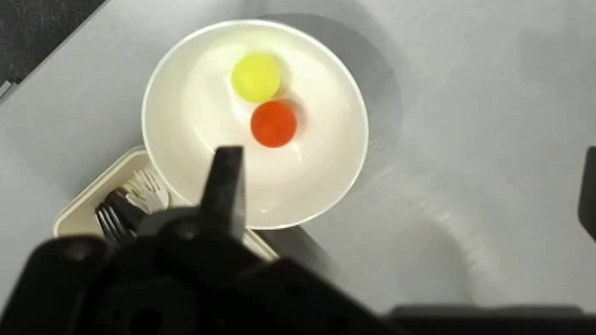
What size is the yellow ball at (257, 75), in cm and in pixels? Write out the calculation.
Real size ≈ 4.2 cm
Edges: (257, 52), (257, 104)
Size in the image = 104 - 52 = 52 px
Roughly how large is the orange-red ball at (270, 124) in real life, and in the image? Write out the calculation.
Real size ≈ 4.0 cm
Edges: (250, 124), (298, 124)
Size in the image = 298 - 250 = 48 px
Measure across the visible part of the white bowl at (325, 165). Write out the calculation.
Real size ≈ 17.6 cm
Edges: (150, 77), (362, 166)
Size in the image = √((362 - 150)² + (166 - 77)²) = 230 px
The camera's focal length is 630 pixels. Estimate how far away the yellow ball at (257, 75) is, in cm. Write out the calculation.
Depth = focal length × real size / size in the image = 630 × 4.2 / 52 = 50.9 cm
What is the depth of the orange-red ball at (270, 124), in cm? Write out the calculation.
Depth = focal length × real size / size in the image = 630 × 4.0 / 48 = 52.5 cm
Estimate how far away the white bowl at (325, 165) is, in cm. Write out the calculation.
Depth = focal length × real size / size in the image = 630 × 17.6 / 230 = 48.2 cm
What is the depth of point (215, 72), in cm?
52.8
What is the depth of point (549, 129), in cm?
52.7
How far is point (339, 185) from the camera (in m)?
0.494
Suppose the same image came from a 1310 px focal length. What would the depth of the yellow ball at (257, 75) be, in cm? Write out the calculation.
Depth = focal length × real size / size in the image = 1310 × 4.2 / 52 = 105.8 cm
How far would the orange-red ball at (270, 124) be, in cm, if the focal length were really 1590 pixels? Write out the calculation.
Depth = focal length × real size / size in the image = 1590 × 4.0 / 48 = 132.5 cm
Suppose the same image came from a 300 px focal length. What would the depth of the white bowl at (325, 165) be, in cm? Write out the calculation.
Depth = focal length × real size / size in the image = 300 × 17.6 / 230 = 23.0 cm
